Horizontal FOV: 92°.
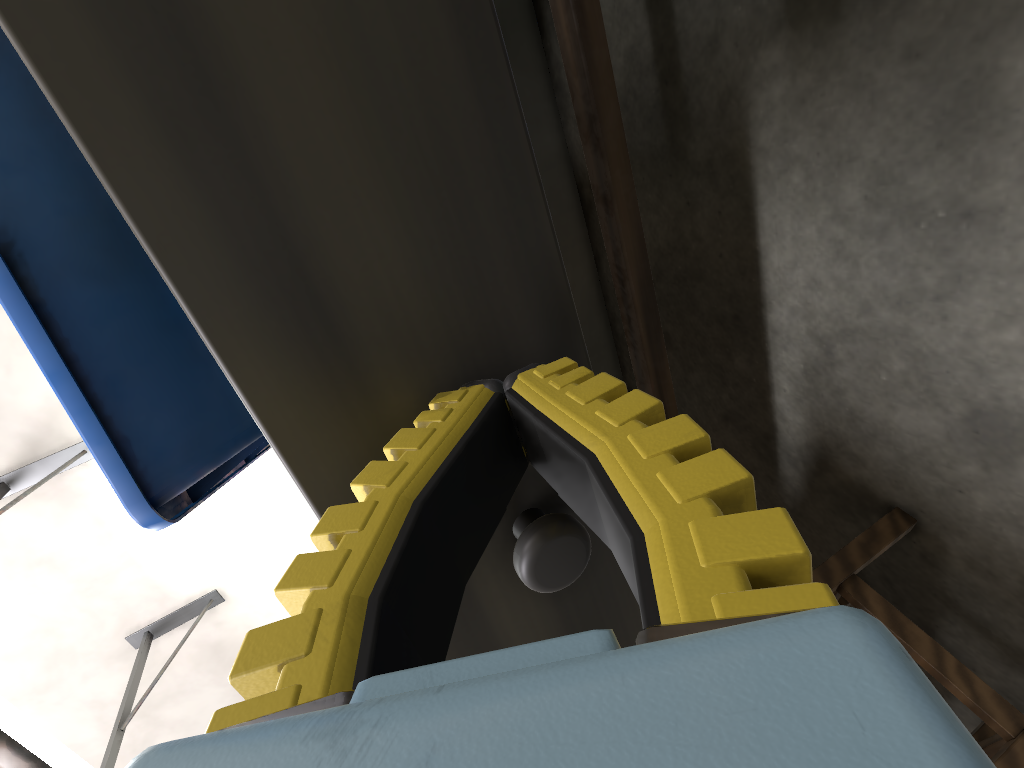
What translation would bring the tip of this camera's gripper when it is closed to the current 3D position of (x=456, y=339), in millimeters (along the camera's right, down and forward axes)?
(-17, -23, 1)

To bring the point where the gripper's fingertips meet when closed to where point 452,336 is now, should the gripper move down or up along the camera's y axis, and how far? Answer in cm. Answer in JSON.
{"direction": "up", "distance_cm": 2.4}

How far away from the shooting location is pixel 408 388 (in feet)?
0.457

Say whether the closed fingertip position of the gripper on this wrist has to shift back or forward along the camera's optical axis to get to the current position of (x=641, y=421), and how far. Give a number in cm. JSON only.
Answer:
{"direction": "back", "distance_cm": 4.2}

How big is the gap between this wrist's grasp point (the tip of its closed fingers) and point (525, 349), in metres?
0.024

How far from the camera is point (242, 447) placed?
34.8 cm

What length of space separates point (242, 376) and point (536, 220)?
0.289ft

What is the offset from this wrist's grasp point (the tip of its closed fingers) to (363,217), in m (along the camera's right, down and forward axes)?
(-0.038, -0.051, -0.018)

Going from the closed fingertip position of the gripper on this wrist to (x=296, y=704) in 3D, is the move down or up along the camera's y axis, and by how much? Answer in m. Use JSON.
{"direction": "down", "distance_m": 0.032}

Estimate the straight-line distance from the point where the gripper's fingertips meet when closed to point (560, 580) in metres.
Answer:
0.056

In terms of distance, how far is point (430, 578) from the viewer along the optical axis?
0.095m

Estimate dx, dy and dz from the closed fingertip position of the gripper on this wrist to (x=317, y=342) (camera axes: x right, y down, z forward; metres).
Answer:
(-0.051, -0.021, -0.014)

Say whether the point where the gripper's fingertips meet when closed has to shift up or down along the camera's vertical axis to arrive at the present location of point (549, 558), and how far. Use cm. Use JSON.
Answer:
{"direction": "down", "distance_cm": 4.3}

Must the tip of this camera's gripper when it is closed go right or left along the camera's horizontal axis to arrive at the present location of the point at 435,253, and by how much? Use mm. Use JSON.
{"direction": "left", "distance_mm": 22}

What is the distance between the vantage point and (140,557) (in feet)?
3.495

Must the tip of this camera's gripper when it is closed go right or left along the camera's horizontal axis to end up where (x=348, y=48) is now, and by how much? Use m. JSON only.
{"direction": "left", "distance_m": 0.038}

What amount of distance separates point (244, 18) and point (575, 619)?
21.0 centimetres

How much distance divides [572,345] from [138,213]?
0.376ft

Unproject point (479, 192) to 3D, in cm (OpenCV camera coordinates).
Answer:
(-0.9, -5.1, 13.2)

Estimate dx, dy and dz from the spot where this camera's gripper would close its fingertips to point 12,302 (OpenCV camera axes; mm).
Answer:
(-287, -57, 141)
